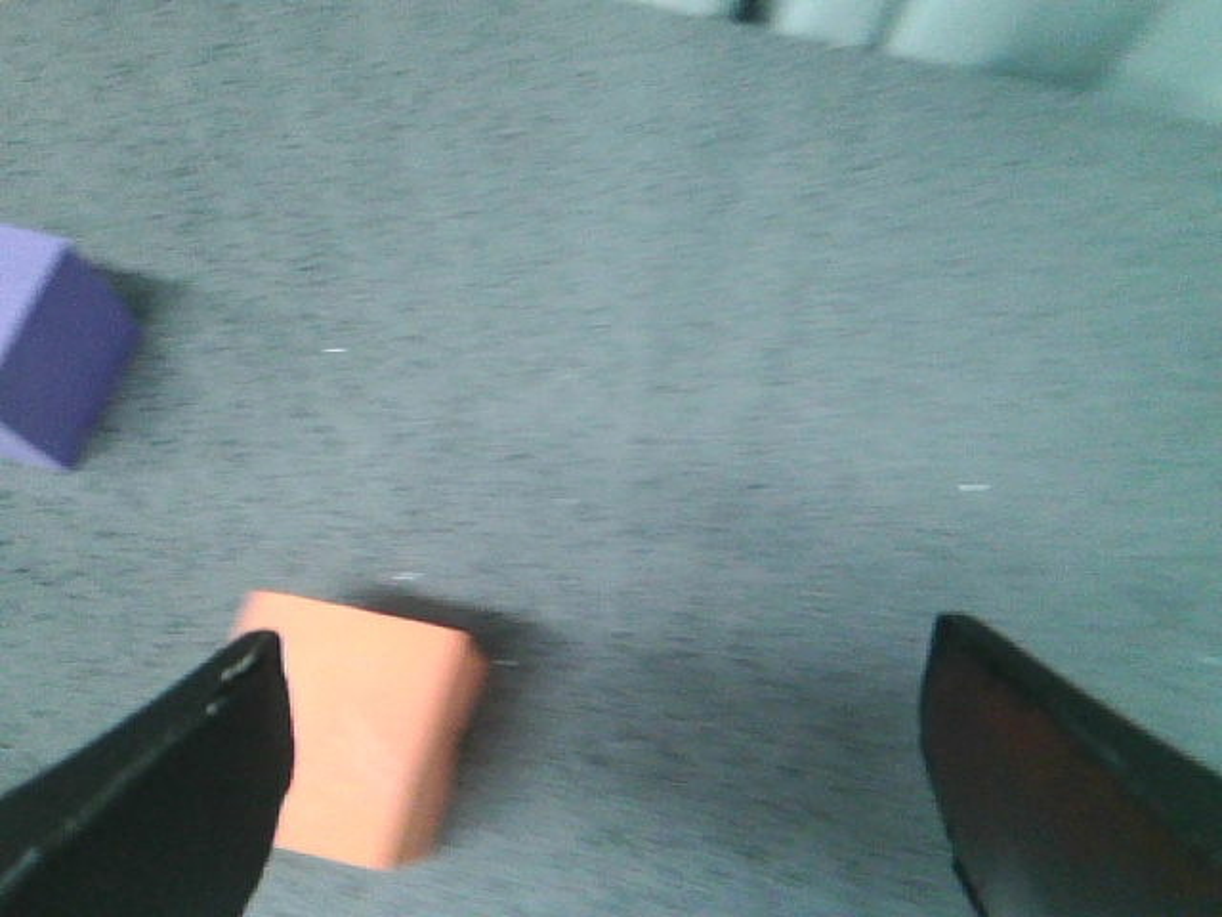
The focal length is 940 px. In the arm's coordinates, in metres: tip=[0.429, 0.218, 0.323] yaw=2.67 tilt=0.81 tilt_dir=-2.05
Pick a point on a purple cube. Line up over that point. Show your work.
Purple cube: pixel (69, 335)
Where the gripper would land: (626, 819)
Error right in the picture ≈ -0.180 m
Error up in the picture ≈ 0.147 m
Picture right, in the arm's axes = (cos(yaw), sin(yaw)) = (cos(2.67), sin(2.67)) = (-0.891, 0.454)
Picture up, in the arm's axes = (-sin(yaw), cos(yaw)) = (-0.454, -0.891)
Move = error right × picture right + error up × picture up = -0.180 × (-0.891, 0.454) + 0.147 × (-0.454, -0.891) = (0.094, -0.213) m
Goal = tip + move = (0.429, 0.218) + (0.094, -0.213) = (0.523, 0.005) m
Length of the move = √(0.094² + (-0.213)²) = 0.233 m
Already lined up (within 0.02 m)? 0.233 ≥ 0.02, so no
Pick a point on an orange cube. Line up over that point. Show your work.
Orange cube: pixel (384, 688)
Where the gripper would land: (626, 819)
Error right in the picture ≈ -0.063 m
Error up in the picture ≈ 0.029 m
Picture right, in the arm's axes = (cos(yaw), sin(yaw)) = (cos(2.67), sin(2.67)) = (-0.891, 0.454)
Picture up, in the arm's axes = (-sin(yaw), cos(yaw)) = (-0.454, -0.891)
Move = error right × picture right + error up × picture up = -0.063 × (-0.891, 0.454) + 0.029 × (-0.454, -0.891) = (0.043, -0.054) m
Goal = tip + move = (0.429, 0.218) + (0.043, -0.054) = (0.472, 0.164) m
Length of the move = √(0.043² + (-0.054)²) = 0.069 m
Already lined up (within 0.02 m)? 0.069 ≥ 0.02, so no
